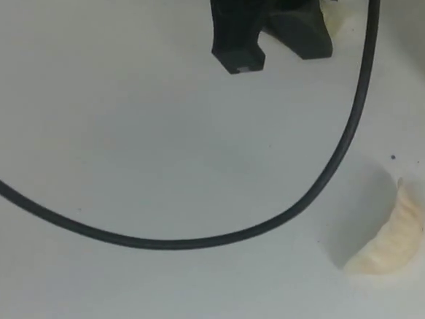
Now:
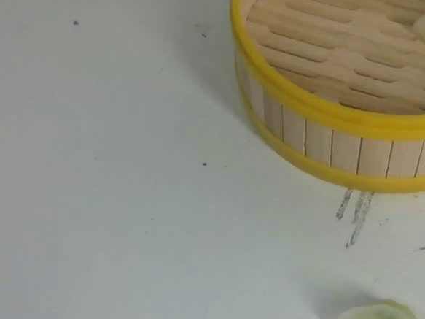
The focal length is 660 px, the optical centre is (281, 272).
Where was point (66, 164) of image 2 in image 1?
[238, 151]
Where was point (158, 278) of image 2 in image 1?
[328, 300]
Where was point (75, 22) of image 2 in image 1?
out of view
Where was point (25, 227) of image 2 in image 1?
[192, 225]
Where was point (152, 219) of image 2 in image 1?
[327, 225]
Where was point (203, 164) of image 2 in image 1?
[392, 157]
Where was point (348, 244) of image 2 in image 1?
out of view
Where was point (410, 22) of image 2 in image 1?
out of view
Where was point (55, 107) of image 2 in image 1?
[231, 80]
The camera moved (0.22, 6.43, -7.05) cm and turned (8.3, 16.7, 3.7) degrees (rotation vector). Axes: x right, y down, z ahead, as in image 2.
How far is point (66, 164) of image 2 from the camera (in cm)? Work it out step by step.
In image 1: (238, 151)
Lens distortion: small
Without the rotation = (238, 151) rotated by (-8.3, -16.7, -3.7) degrees = (32, 253)
Parallax in y = 253 - 164 = 89 px
Pixels from centre = 253 - 272 = -19 px
Depth = (focal length * move down - pixels from centre * move ahead) / parallax = (660 * 6.43 - (-19) * (-7.05)) / 89 = (4243.8 - 133.95) / 89 = 4109.85 / 89 = 46.2 cm
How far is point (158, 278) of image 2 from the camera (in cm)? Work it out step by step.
In image 1: (328, 300)
Lens distortion: small
Without the rotation = (328, 300) rotated by (-8.3, -16.7, -3.7) degrees = (137, 403)
Parallax in y = 403 - 278 = 125 px
Pixels from centre = 403 - 272 = 131 px
Depth = (focal length * move down - pixels from centre * move ahead) / parallax = (660 * 6.43 - 131 * (-7.05)) / 125 = (4243.8 - (-923.55)) / 125 = 5167.35 / 125 = 41.3 cm
